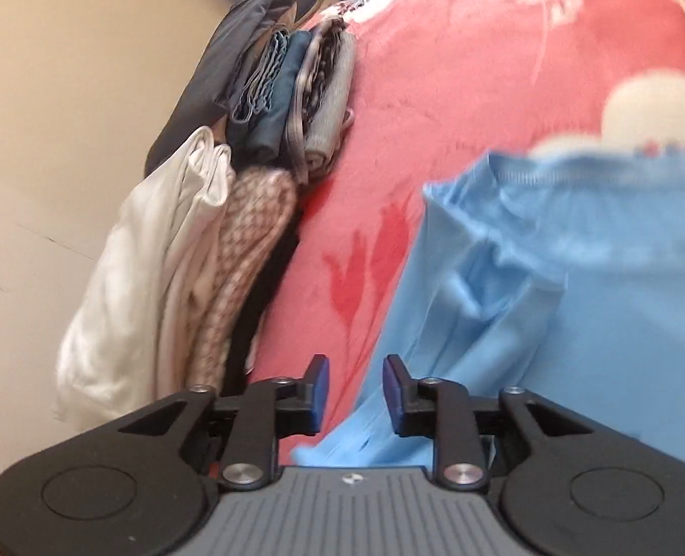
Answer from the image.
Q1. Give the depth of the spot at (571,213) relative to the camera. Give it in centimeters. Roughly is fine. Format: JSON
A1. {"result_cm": 20}

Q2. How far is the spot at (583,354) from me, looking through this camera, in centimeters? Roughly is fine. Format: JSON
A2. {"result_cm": 18}

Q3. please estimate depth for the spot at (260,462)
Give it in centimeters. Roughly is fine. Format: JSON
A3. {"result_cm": 6}

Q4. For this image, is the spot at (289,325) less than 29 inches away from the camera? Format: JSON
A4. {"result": true}

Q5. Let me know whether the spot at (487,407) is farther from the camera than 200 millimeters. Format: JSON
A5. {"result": false}

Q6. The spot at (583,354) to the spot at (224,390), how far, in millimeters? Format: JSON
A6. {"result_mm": 297}

